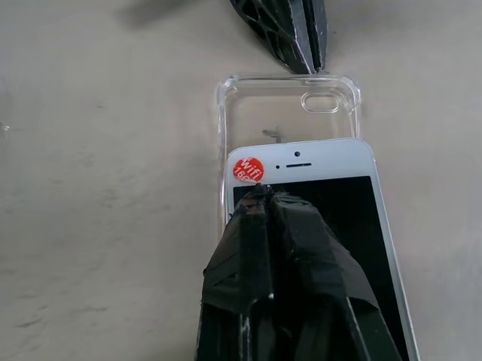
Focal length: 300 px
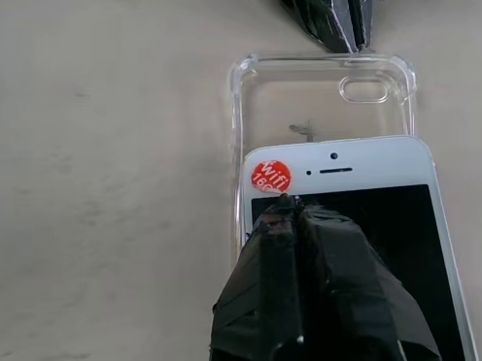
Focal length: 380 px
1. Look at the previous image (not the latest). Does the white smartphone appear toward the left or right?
Right
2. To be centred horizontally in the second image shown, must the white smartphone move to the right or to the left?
Left
